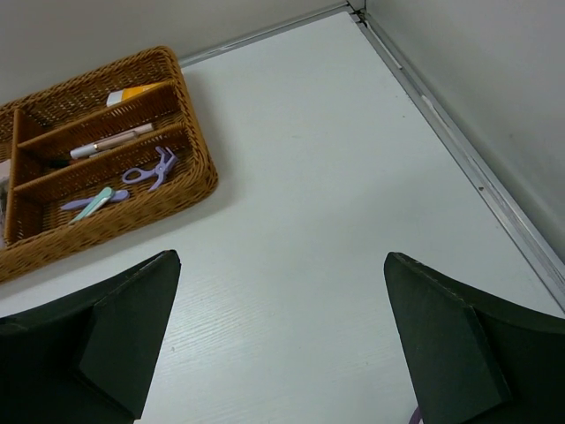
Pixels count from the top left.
Question: Estimate depth: point (371, 172). [centimetres] Format: JSON
Answer: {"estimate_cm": 45.3}

Question: Estimate depth: point (554, 139). [centimetres] Format: JSON
Answer: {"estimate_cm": 36.6}

Question: Estimate depth: point (229, 82). [centimetres] Format: JSON
Answer: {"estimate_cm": 58.5}

Question: Estimate depth: point (463, 31). [centimetres] Format: JSON
Answer: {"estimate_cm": 43.5}

Question: Estimate depth: point (415, 399). [centimetres] Format: JSON
Answer: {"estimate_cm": 32.7}

Question: Estimate depth: point (459, 359). [centimetres] Format: JSON
Answer: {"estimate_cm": 8.6}

Question: What distance is point (274, 257) from the camera at (centimetres)? Format: JSON
Answer: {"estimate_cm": 42.0}

